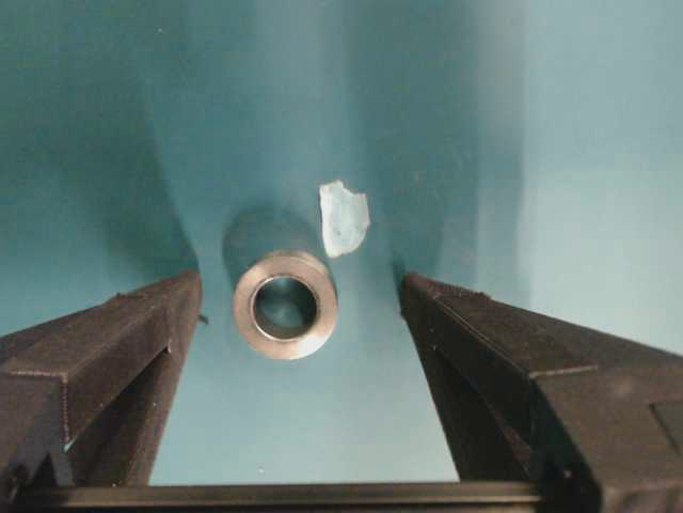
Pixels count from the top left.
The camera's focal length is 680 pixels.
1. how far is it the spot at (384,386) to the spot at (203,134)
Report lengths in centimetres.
approximately 7.3 cm
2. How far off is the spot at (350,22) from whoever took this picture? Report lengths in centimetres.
approximately 14.8 cm
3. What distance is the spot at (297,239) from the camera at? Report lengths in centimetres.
approximately 15.8 cm
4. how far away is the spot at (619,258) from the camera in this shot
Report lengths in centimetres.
approximately 15.8 cm
